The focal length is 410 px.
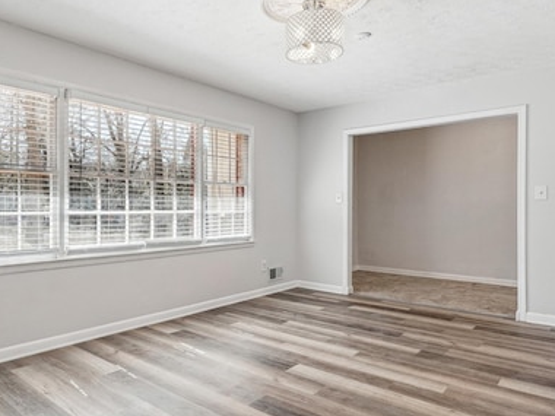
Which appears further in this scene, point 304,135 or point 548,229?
point 304,135

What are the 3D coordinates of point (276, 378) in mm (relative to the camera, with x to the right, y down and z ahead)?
(-19, 1114, 2732)

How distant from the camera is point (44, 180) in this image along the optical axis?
119 inches

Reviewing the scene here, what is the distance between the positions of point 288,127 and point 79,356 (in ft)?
12.7

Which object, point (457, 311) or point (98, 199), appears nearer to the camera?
point (98, 199)

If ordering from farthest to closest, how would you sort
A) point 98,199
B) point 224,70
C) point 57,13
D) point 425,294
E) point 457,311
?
point 425,294
point 457,311
point 224,70
point 98,199
point 57,13

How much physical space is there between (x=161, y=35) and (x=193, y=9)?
0.50 metres

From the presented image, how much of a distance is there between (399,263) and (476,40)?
449 cm

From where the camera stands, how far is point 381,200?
754 cm

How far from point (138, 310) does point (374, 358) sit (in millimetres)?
2079

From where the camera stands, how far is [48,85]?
3.05m

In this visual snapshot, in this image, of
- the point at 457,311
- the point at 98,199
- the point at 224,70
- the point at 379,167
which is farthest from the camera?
the point at 379,167

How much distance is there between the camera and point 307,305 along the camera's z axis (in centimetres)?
477

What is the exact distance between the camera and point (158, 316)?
3.89m

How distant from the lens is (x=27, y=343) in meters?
2.90

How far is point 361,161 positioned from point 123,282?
17.4 feet

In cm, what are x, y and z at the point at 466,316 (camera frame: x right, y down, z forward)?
(193, 112, 457)

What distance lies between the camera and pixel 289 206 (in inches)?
225

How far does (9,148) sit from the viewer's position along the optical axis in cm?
280

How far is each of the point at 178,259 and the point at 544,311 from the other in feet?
11.6

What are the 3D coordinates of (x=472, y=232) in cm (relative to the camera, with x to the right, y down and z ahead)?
(290, 37, 668)

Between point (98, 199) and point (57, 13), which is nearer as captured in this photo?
point (57, 13)

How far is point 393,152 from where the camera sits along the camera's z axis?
7.40 meters
